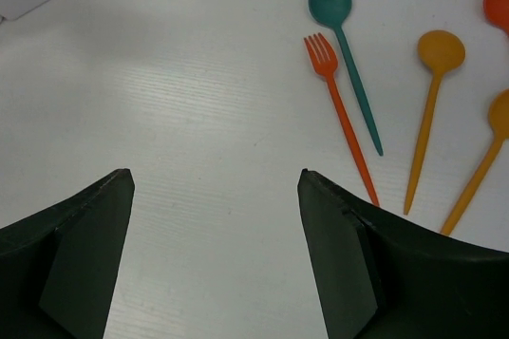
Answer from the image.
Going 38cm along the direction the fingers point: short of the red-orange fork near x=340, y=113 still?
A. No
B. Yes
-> A. No
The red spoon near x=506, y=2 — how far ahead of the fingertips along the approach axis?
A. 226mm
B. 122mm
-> A. 226mm
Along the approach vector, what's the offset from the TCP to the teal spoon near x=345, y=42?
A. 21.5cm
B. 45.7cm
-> A. 21.5cm
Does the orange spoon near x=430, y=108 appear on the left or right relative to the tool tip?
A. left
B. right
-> B. right
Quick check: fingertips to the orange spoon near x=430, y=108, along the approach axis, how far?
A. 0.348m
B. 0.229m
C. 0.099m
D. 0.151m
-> D. 0.151m
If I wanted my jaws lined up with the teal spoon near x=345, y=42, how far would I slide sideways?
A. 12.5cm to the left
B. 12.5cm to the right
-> B. 12.5cm to the right
